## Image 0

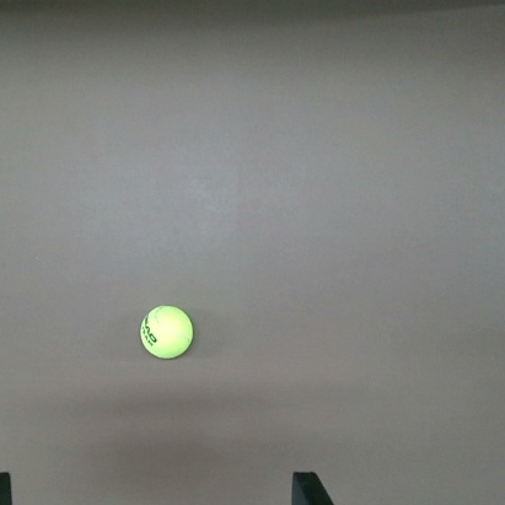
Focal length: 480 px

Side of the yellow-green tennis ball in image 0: left.
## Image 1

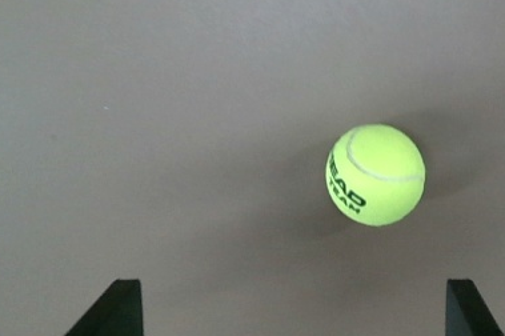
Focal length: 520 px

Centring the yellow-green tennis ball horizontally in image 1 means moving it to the left.
